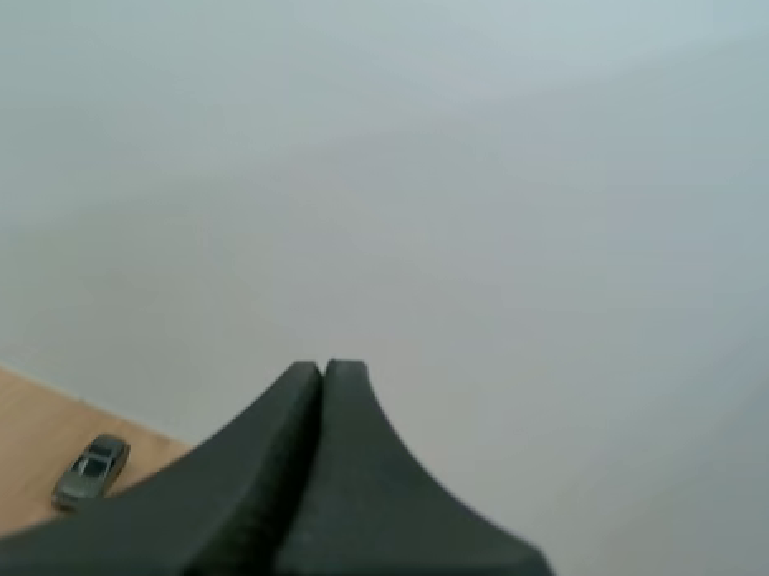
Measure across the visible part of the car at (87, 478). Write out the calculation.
Actual span ≈ 5.5 cm
Edge pixels: (62, 508), (121, 440)
Span in the image = sqrt((121 - 62)^2 + (508 - 440)^2) = 90 px
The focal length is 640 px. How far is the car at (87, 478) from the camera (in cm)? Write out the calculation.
Distance = focal length * actual span / span in the image = 640 * 5.5 / 90 = 39.1 cm
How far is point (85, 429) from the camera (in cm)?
46.1
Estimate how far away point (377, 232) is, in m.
0.471
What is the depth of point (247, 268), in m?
0.476
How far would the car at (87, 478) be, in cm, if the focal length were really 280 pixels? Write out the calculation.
Distance = focal length * actual span / span in the image = 280 * 5.5 / 90 = 17.1 cm
